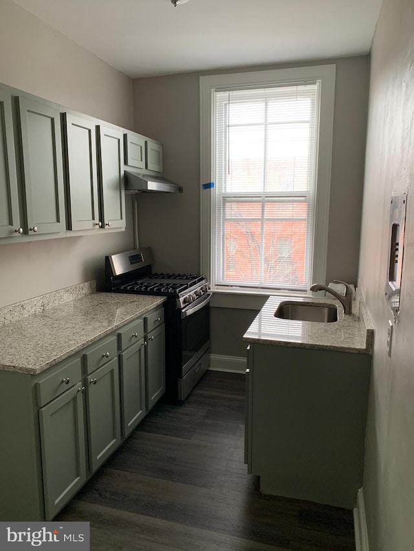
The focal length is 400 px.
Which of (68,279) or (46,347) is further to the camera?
(68,279)

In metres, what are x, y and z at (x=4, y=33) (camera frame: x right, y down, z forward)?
(-1.16, -1.40, 2.32)

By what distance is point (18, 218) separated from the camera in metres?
2.09

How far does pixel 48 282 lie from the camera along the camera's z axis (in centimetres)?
278

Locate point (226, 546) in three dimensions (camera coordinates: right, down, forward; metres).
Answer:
(0.09, 1.28, 1.91)

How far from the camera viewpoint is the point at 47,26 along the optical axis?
8.70ft

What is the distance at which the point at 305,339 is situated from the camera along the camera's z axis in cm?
217

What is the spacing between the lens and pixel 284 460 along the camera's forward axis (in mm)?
2219

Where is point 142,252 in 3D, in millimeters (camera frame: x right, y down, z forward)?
(-604, -219, 3785)

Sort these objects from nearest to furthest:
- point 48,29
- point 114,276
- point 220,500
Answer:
point 220,500, point 48,29, point 114,276

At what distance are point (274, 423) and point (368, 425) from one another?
0.48 m

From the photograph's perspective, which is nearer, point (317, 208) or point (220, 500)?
point (220, 500)

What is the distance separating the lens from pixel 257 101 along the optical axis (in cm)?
351

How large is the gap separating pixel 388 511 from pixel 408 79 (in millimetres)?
1424

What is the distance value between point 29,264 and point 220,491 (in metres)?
1.81

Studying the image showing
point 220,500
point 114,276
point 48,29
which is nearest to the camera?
point 220,500

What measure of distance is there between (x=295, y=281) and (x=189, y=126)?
5.66 ft

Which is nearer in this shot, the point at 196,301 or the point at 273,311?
the point at 273,311

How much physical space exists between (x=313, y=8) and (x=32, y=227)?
2.13 meters

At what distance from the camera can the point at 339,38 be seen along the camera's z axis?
2893 millimetres

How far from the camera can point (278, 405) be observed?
2.19m

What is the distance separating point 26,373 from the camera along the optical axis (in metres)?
1.75

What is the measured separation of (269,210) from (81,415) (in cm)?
233
